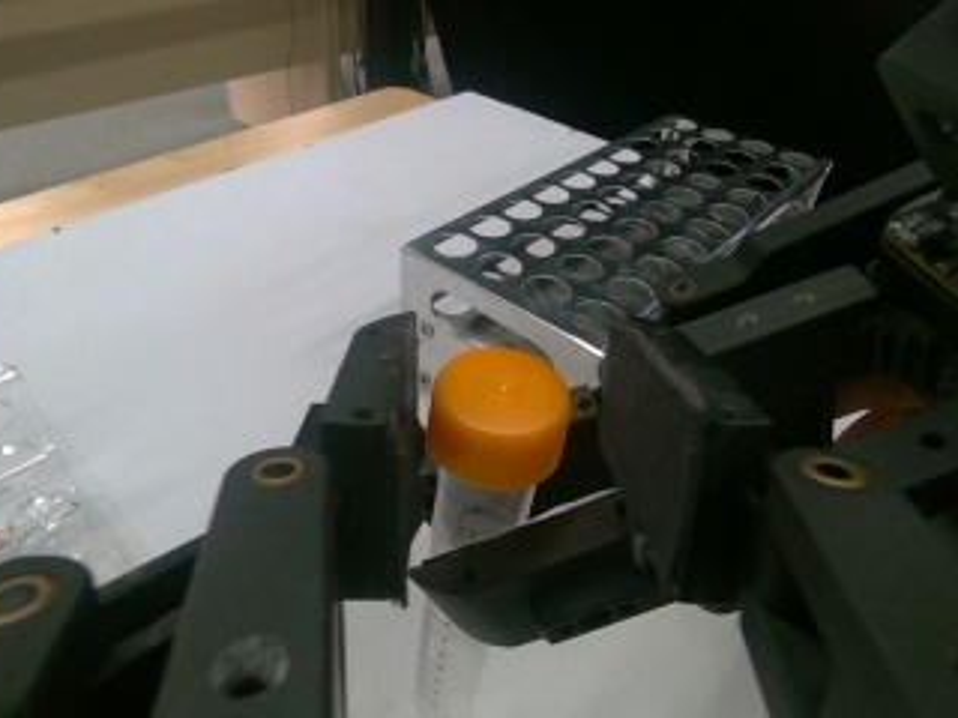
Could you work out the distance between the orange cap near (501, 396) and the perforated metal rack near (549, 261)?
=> Roughly 7.2 inches.
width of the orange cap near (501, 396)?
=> Roughly 0.8 inches.
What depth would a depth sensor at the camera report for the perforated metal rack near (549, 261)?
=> Roughly 10.6 inches.
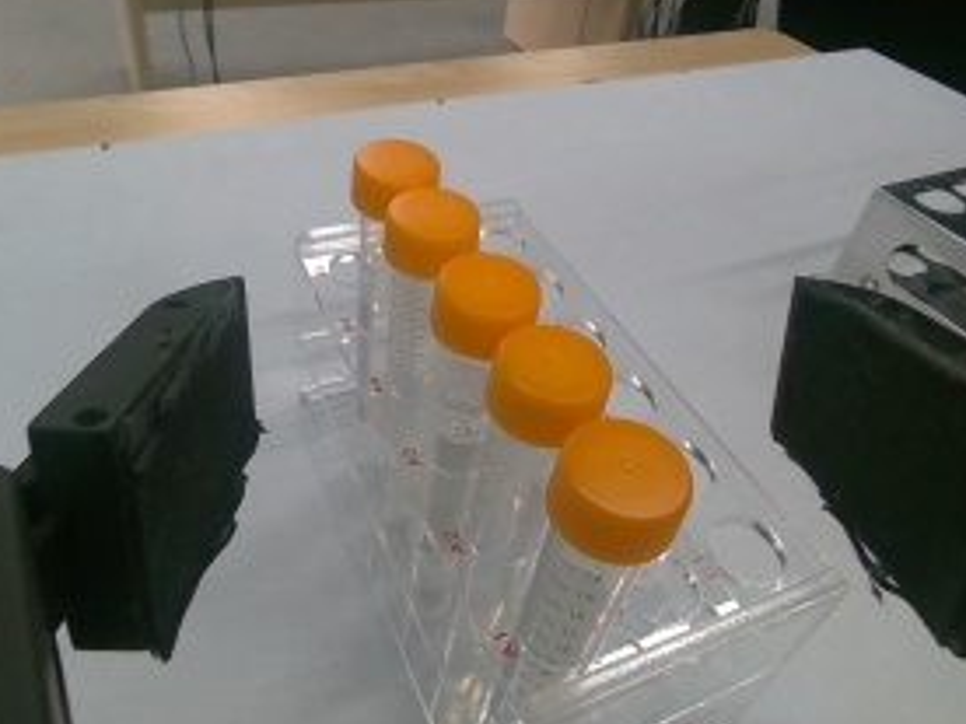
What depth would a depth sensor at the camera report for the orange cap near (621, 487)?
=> Roughly 4.5 inches.
